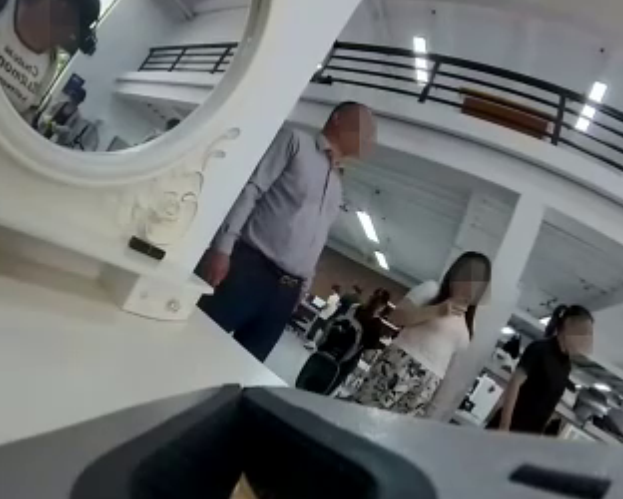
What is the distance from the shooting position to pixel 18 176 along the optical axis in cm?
28.3

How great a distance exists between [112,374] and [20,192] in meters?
0.296

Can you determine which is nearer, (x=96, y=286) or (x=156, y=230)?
(x=96, y=286)

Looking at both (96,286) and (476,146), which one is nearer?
(96,286)

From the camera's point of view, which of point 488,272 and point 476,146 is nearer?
point 488,272

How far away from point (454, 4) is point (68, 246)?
488.3cm

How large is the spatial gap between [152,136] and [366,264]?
16.675 ft

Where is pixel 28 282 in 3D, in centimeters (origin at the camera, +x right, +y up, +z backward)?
(-37.7, -4.9, -29.2)

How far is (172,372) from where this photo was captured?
1.192 feet

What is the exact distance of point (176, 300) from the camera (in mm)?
502

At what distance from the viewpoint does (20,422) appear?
0.137 meters

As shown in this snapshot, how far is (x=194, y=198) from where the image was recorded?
0.580 metres

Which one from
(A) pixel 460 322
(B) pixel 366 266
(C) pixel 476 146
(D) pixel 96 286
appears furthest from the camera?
(B) pixel 366 266

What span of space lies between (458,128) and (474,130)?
0.135 metres

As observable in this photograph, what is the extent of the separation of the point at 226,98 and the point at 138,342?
0.474 meters

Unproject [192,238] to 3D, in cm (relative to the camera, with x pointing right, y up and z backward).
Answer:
(-26.6, 2.5, -63.6)

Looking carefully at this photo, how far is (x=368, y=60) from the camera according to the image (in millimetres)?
3218

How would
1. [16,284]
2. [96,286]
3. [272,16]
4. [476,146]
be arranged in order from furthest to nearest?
[476,146], [272,16], [96,286], [16,284]

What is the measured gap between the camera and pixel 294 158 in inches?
46.26

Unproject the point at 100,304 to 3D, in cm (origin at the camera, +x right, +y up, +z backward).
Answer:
(-32.6, -9.1, -39.1)

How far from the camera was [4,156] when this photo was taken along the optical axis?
255mm

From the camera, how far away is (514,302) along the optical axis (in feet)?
6.676

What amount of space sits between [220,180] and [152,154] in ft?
0.635
